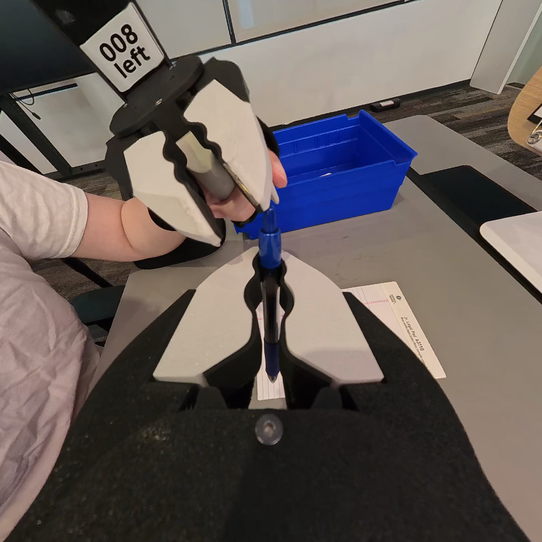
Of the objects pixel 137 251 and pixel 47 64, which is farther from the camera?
pixel 47 64

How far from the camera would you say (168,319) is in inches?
3.14

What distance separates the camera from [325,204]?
0.382 meters

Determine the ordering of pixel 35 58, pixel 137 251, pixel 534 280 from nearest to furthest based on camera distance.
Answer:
1. pixel 534 280
2. pixel 137 251
3. pixel 35 58

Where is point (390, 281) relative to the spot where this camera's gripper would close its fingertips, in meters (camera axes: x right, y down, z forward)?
(0.170, 0.026, 0.180)

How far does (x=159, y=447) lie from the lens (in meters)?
0.045

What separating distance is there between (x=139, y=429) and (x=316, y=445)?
0.129 ft

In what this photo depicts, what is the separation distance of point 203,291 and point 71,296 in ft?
6.198

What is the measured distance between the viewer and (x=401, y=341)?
7.3 cm

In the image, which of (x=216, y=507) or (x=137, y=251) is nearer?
(x=216, y=507)

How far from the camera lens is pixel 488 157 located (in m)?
0.459

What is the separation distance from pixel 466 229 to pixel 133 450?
470 mm

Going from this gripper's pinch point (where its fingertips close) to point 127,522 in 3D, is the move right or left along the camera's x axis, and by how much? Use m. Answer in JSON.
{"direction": "left", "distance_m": 0.023}

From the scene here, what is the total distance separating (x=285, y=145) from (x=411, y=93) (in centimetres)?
306.8

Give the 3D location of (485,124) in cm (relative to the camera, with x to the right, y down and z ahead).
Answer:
(185.2, -126.8, 196.6)

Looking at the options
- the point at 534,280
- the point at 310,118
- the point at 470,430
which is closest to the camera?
the point at 470,430

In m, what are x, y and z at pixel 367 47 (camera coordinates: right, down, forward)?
(0.925, -2.147, 2.183)

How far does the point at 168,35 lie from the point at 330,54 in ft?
4.870

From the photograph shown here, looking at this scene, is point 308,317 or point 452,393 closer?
point 308,317

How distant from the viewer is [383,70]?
233.3cm

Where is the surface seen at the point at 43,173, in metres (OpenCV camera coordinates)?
(-2.390, -1.023, 2.393)

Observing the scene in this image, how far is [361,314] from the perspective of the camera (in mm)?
84

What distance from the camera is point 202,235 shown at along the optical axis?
91 mm

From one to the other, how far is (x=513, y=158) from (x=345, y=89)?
1671mm

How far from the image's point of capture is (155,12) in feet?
6.149

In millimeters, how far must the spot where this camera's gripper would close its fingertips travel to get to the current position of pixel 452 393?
246

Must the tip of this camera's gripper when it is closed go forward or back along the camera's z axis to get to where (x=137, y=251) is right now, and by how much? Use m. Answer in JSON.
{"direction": "forward", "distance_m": 0.245}
